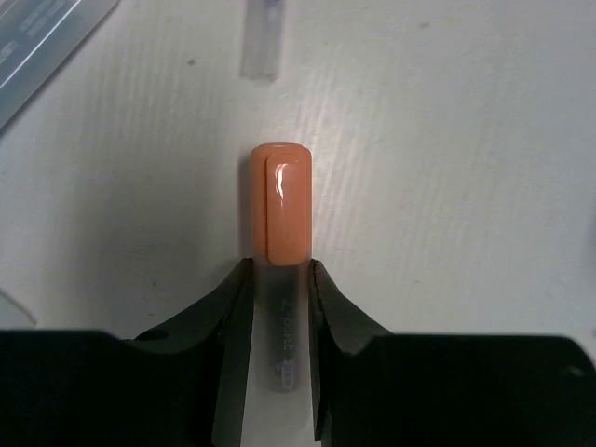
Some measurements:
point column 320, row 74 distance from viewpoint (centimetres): 15.7
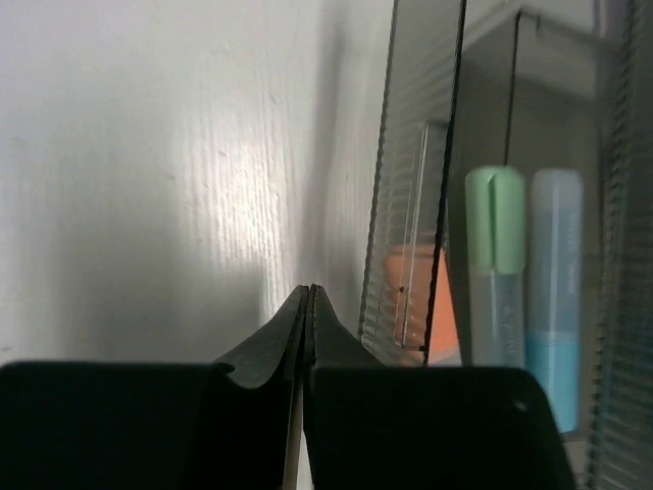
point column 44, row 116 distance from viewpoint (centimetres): 17.7
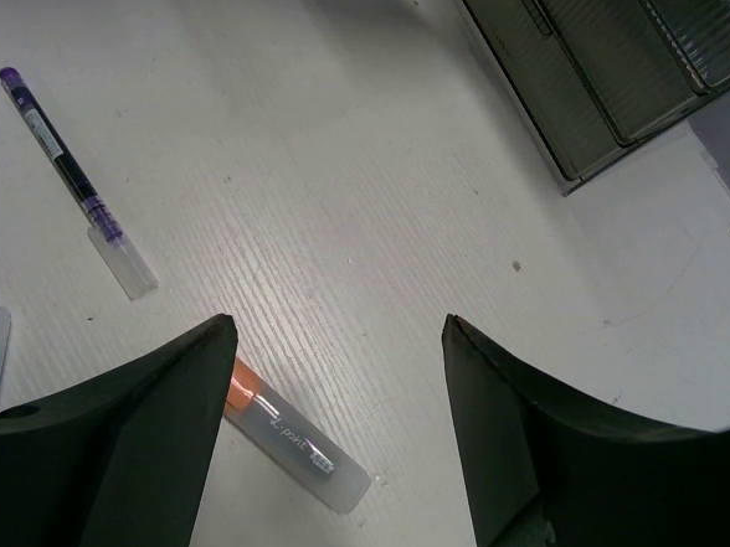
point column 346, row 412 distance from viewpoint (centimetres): 25.9
